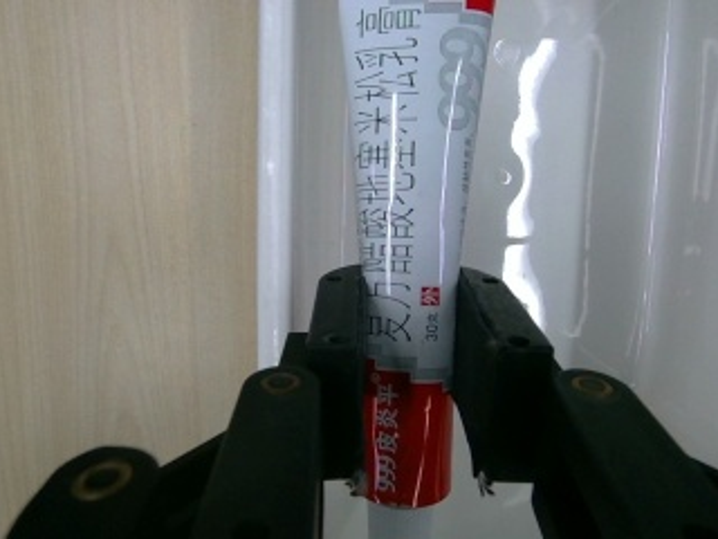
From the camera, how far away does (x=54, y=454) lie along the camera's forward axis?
0.792 ft

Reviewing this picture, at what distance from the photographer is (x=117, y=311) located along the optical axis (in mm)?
234

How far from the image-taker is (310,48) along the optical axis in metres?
0.23

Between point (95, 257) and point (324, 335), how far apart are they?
0.648 feet

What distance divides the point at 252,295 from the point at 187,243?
3.9 cm

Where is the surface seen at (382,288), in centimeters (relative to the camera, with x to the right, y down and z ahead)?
(0.4, 0.3, 8.8)

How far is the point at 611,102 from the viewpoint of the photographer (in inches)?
9.17

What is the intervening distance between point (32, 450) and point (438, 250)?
0.25 m

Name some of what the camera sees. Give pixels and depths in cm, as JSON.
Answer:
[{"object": "white tube", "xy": [411, 169], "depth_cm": 8.3}]

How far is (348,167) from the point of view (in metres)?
0.23

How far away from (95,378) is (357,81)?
21.9 cm

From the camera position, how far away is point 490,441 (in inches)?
2.92

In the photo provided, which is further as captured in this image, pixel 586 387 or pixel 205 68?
pixel 205 68

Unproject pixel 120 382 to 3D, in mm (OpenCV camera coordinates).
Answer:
(-117, 56, 238)

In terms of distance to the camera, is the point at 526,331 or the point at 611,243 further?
the point at 611,243

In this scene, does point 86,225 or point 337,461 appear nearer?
point 337,461

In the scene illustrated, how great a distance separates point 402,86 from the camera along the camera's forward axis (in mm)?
81

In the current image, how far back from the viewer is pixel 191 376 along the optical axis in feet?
0.79
